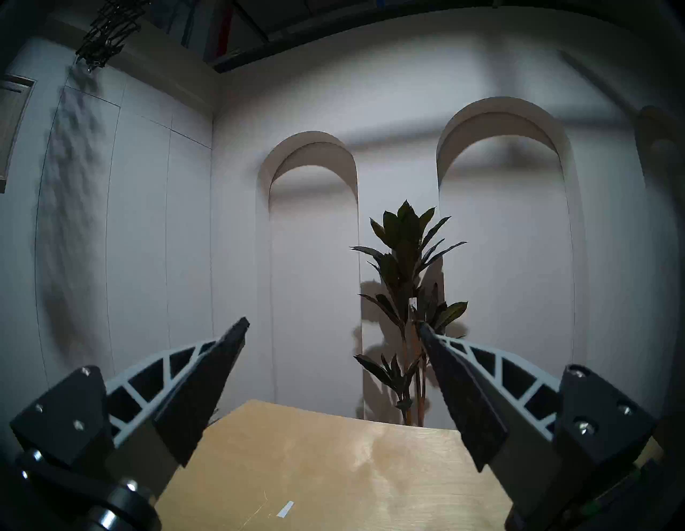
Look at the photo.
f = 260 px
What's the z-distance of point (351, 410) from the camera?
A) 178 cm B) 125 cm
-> A) 178 cm
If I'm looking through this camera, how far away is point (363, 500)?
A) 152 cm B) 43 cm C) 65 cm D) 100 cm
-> B) 43 cm
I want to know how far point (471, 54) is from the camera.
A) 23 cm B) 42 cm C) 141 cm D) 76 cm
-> C) 141 cm
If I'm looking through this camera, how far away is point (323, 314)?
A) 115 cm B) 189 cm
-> B) 189 cm
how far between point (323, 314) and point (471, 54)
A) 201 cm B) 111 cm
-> A) 201 cm
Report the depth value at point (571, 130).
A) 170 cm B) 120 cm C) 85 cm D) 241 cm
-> B) 120 cm
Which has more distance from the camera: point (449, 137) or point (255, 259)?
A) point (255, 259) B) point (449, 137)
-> A) point (255, 259)
